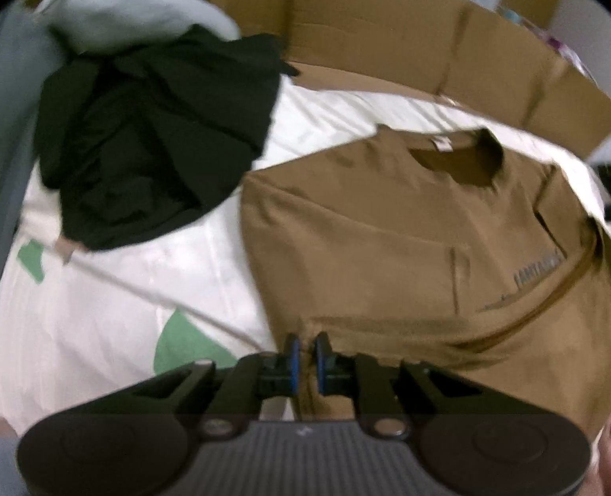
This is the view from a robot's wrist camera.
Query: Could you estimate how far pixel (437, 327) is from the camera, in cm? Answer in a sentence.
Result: Seen from the camera, pixel (437, 327) lies at a depth of 18.8cm.
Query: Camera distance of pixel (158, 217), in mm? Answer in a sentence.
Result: From where the picture was taken, pixel (158, 217) is about 206mm away.
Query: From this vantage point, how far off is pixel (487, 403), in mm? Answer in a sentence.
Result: Pixel (487, 403) has a depth from the camera of 58mm.
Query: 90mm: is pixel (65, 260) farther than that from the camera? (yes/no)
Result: Yes.
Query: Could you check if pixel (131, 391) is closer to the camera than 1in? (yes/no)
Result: No.
